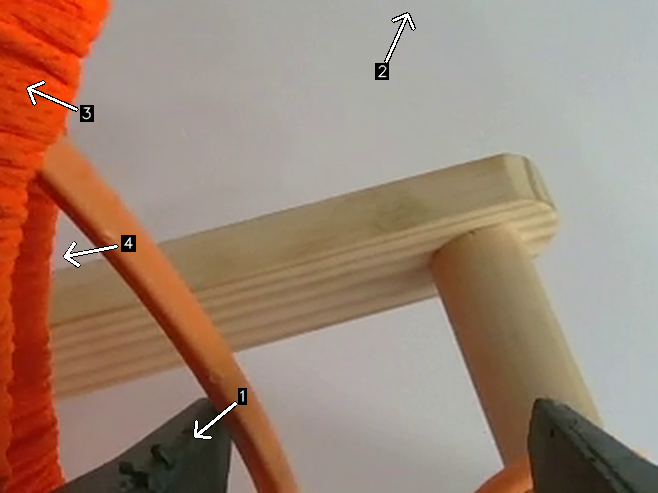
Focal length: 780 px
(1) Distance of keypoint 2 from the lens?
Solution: 0.339 meters.
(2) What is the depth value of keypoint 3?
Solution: 0.108 meters.
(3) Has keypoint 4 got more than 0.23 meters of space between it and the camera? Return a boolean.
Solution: True
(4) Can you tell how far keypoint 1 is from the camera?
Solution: 0.124 meters.
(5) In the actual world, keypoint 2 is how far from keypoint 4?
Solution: 0.187 meters.
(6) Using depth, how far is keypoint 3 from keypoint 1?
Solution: 0.057 meters.
